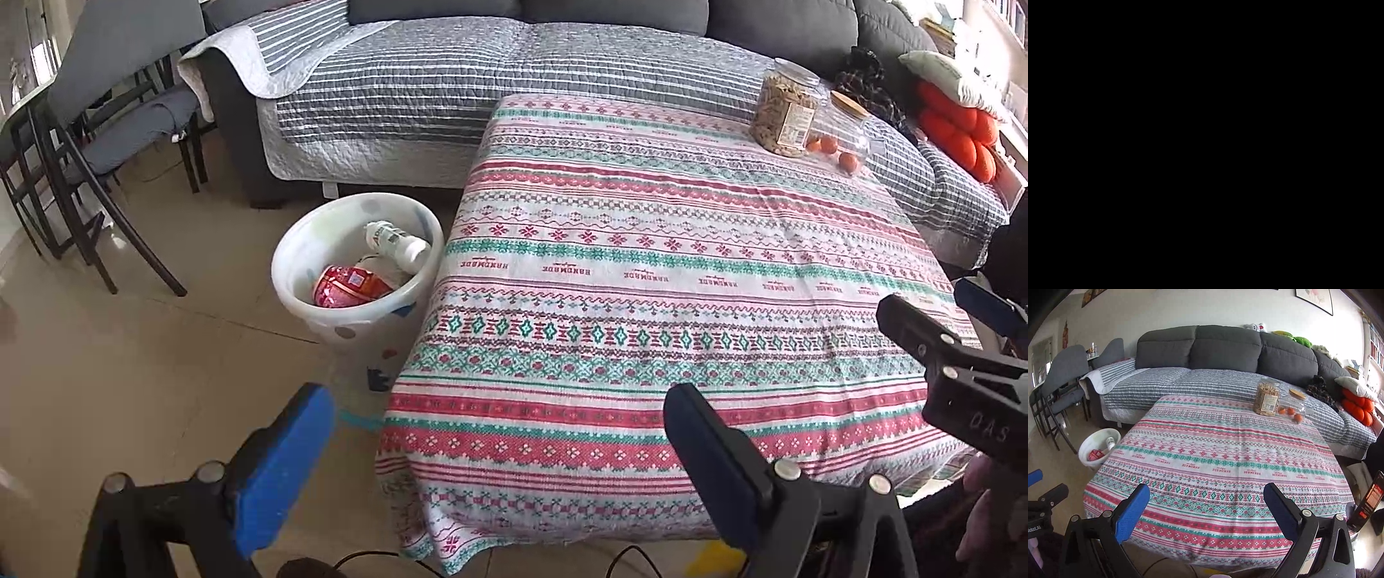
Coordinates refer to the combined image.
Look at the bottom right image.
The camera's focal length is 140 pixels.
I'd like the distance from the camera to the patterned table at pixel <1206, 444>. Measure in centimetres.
The camera is 37.5 centimetres from the patterned table at pixel <1206, 444>.
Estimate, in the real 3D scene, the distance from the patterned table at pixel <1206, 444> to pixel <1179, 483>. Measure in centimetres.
Roughly 14.1 centimetres.
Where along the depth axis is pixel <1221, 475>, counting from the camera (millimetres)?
The depth is 295 millimetres.
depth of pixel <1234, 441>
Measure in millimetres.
Depth: 392 millimetres.
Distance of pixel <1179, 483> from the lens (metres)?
The camera is 0.273 metres from pixel <1179, 483>.
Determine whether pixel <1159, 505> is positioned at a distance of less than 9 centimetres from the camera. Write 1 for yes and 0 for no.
0
